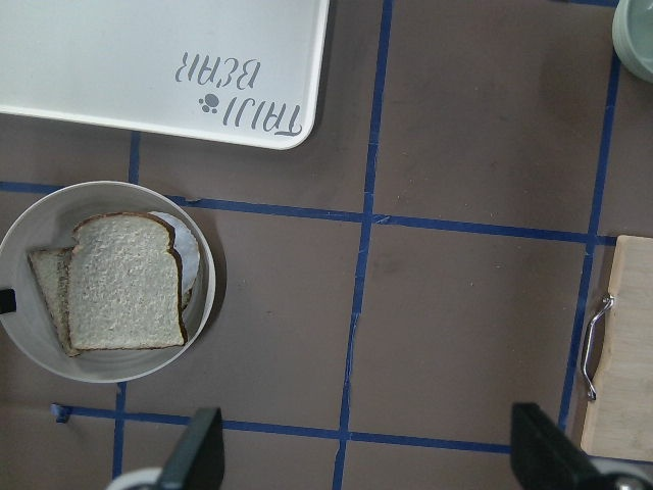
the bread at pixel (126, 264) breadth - 4.5 inches
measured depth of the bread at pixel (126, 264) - 18.4 inches
